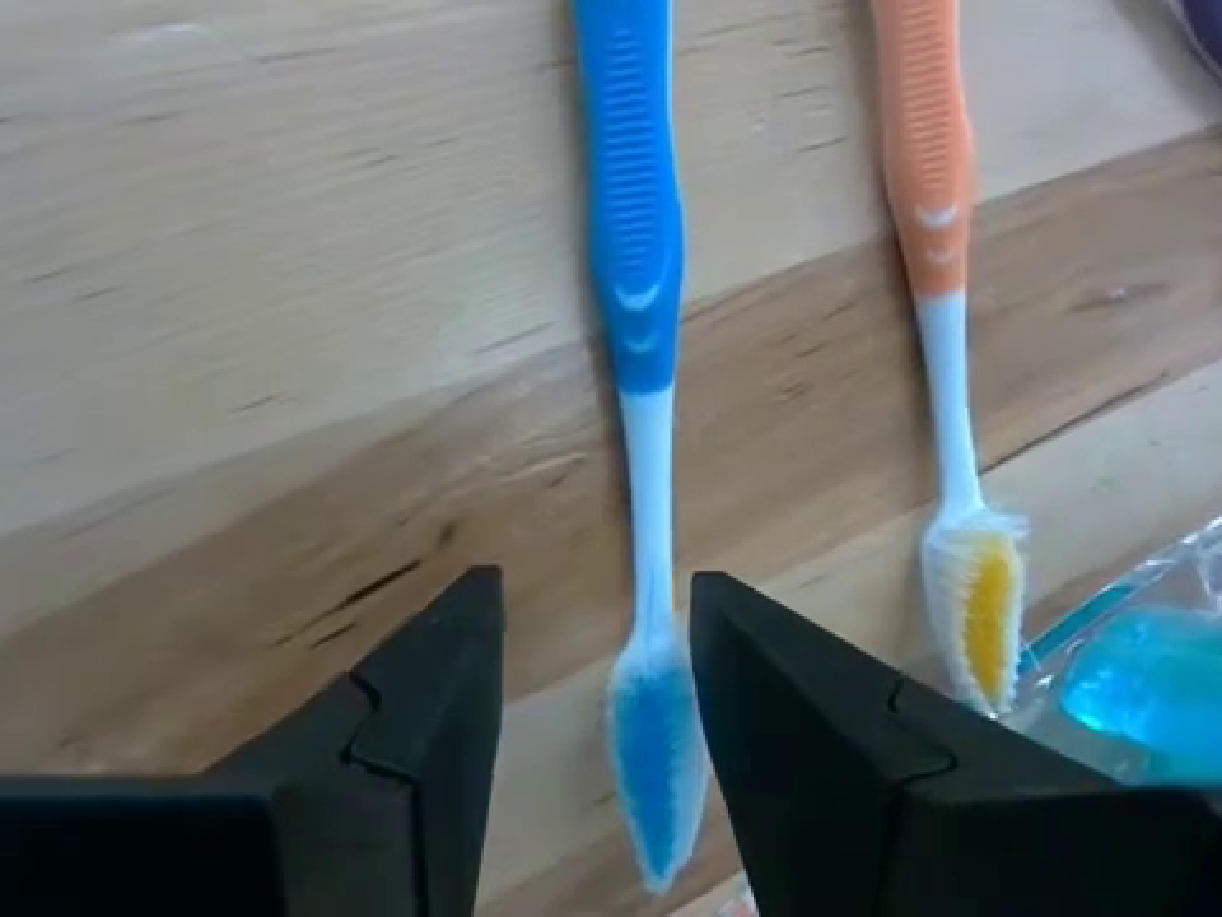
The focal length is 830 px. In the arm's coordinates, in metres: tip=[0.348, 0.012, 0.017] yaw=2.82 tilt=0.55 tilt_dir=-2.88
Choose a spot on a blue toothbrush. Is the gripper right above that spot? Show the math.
Blue toothbrush: pixel (637, 406)
Spot straight below the gripper: (574, 602)
Offset right in the image ≈ 0.007 m
Offset up in the image ≈ 0.027 m
Image right, in the arm's axes = (cos(yaw), sin(yaw)) = (cos(2.82), sin(2.82)) = (-0.949, 0.316)
Image up, in the arm's axes = (-sin(yaw), cos(yaw)) = (-0.316, -0.949)
Move = offset right × image right + offset up × image up = 0.007 × (-0.949, 0.316) + 0.027 × (-0.316, -0.949) = (-0.015, -0.023) m
Target = tip + move = (0.348, 0.012) + (-0.015, -0.023) = (0.333, -0.011) m
Distance to move = √((-0.015)² + (-0.023)²) = 0.027 m
Lined up (within 0.02 m)? 0.027 ≥ 0.02, so no
